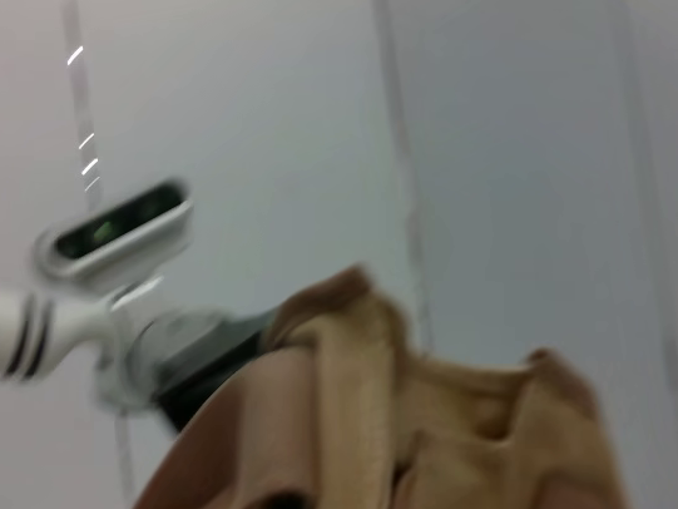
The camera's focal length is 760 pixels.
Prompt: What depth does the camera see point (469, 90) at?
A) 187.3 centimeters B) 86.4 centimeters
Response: B

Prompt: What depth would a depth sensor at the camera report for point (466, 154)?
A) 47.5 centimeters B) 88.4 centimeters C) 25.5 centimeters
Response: B

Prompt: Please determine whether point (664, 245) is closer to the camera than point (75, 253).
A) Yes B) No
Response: B

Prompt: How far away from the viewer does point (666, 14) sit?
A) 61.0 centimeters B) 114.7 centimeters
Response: A

